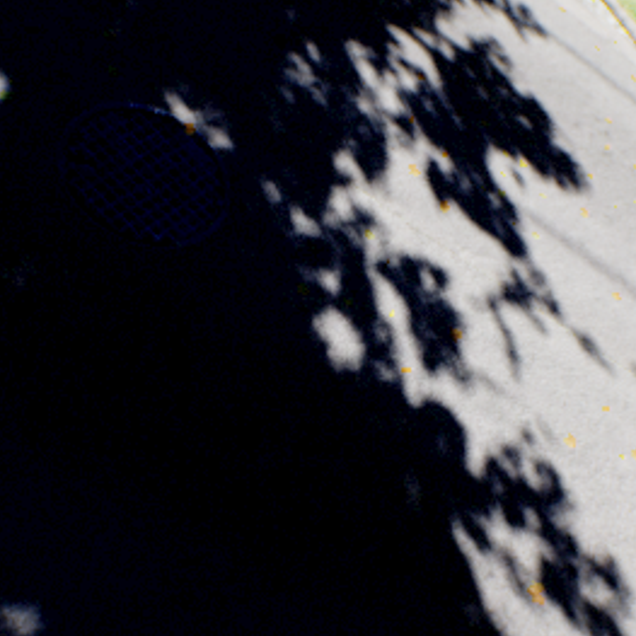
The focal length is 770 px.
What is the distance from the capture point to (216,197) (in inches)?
215

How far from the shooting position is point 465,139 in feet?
23.1

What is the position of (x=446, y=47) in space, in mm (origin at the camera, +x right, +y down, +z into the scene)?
(1225, -2564, 7549)

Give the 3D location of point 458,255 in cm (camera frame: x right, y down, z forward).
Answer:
(114, -49, 631)

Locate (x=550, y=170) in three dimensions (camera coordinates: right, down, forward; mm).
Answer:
(2194, -1373, 7417)

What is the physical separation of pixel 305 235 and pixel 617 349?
2.99 metres

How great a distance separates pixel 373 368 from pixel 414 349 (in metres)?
0.42

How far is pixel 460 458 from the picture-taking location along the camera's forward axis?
539 centimetres

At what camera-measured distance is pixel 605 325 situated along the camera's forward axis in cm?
677

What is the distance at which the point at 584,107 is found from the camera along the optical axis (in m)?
8.20

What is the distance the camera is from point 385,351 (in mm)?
5519

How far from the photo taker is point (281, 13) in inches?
262

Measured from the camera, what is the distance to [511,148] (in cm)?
729

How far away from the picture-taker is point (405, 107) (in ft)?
22.5
